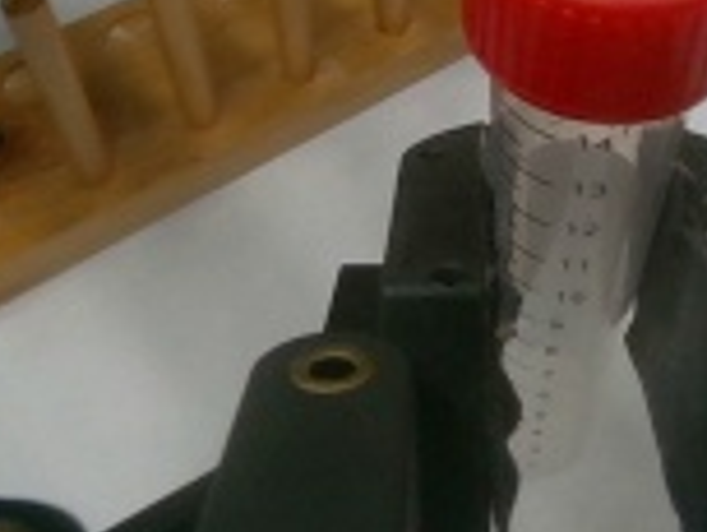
Q: In the actual world, the spot at pixel x=34, y=404 is how far from the spot at pixel x=579, y=289?
Options: 283mm | 188mm
A: 188mm
Q: What distance is the spot at pixel x=103, y=242 from the camera at?
Options: 116mm | 265mm | 176mm | 77mm
A: 265mm
Q: Say the depth of the spot at pixel x=34, y=404.
Options: 246mm | 388mm
A: 246mm
Q: Tell me which of the spot at pixel x=432, y=43 and the spot at pixel x=579, y=289 sits nearer to the lens.
Options: the spot at pixel x=432, y=43 | the spot at pixel x=579, y=289
A: the spot at pixel x=579, y=289
Q: Distance, the spot at pixel x=274, y=381 to the spot at pixel x=473, y=289?
A: 16mm
Q: Let me know the depth of the spot at pixel x=473, y=289.
Options: 182mm | 116mm | 286mm | 74mm
A: 74mm
Q: How far from the camera would you say the spot at pixel x=279, y=256 is?
Options: 82mm | 146mm | 472mm | 263mm
A: 263mm
